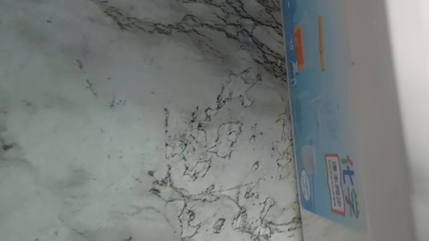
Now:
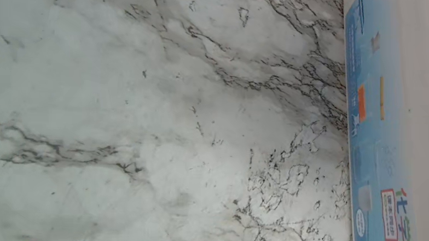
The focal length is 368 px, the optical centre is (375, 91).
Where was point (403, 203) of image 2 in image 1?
[349, 173]
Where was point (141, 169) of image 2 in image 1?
[12, 145]
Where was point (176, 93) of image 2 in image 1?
[51, 44]
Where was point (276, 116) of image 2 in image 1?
[196, 66]
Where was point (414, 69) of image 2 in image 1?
[356, 9]
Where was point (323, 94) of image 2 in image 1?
[254, 35]
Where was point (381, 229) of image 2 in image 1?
[327, 198]
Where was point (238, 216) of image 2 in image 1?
[156, 189]
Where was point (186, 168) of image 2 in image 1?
[79, 139]
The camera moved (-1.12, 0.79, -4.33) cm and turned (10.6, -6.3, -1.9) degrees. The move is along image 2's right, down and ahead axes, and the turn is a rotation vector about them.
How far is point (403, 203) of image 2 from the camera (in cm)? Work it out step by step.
Match in image 1: (349, 173)
Lens distortion: small, but non-square pixels can throw off triangulation
Estimated depth ≈ 20.5 cm
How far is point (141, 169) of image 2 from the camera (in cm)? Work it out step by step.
Match in image 1: (12, 145)
Lens distortion: small, but non-square pixels can throw off triangulation
Estimated depth ≈ 24.5 cm
